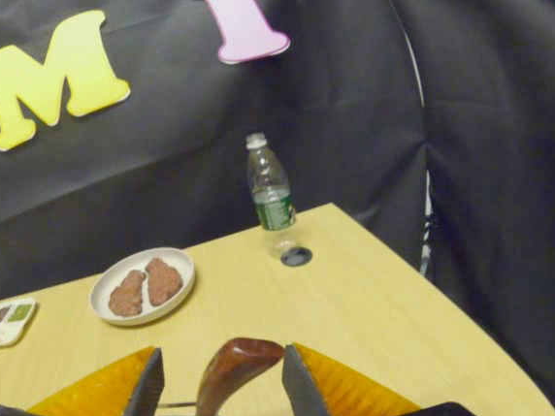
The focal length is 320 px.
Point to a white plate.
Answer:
[143,285]

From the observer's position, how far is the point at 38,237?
0.582 metres

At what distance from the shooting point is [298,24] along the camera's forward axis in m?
0.666

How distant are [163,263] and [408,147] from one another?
28.91 inches

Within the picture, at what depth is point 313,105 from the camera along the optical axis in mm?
731

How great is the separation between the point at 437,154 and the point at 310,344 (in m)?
0.740

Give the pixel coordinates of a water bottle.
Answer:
(269, 184)

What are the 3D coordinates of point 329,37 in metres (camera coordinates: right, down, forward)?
(0.158, -0.504, 0.694)

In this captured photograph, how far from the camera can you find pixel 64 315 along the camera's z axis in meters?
0.439

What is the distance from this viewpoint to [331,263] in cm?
47.4

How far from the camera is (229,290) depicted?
1.497 feet

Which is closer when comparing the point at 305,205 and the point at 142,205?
the point at 142,205

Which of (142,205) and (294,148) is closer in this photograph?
(142,205)

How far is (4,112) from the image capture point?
486mm

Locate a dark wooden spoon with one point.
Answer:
[229, 379]

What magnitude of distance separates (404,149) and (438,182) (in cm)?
15.6

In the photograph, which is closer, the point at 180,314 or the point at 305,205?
the point at 180,314

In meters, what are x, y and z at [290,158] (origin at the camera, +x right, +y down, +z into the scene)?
(0.034, -0.135, 0.748)

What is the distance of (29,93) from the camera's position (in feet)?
1.656

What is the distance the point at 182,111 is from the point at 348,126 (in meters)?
0.414
